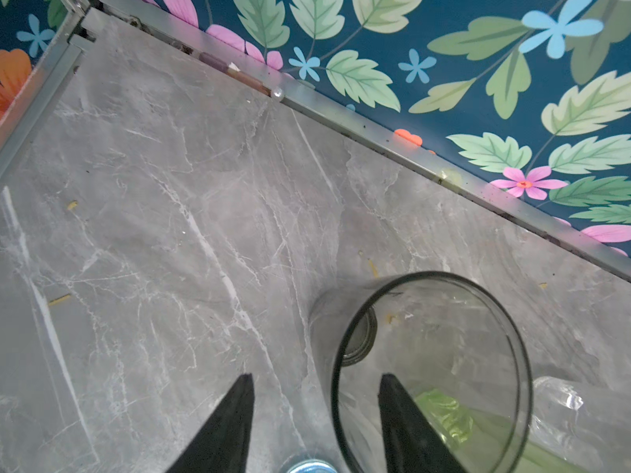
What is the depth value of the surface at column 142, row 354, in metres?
0.208
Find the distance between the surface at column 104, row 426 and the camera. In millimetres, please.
198
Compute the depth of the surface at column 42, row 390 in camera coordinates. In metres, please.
0.195
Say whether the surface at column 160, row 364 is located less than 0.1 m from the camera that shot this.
nope
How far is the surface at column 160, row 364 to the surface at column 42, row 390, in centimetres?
8.0
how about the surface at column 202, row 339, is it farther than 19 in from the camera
nope
